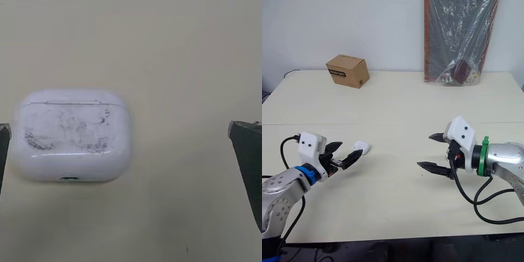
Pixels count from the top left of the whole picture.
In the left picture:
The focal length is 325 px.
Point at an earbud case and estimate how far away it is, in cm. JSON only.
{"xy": [71, 133], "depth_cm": 13.5}
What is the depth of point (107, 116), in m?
0.141
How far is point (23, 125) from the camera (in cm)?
13.7
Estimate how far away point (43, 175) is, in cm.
13.4
